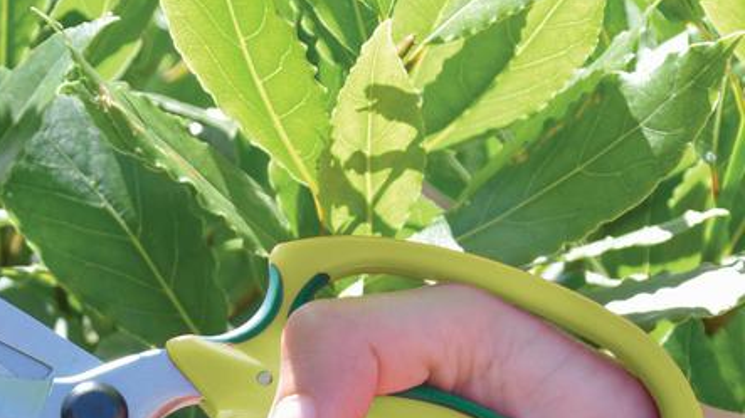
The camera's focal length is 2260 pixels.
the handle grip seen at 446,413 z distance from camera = 0.461 m
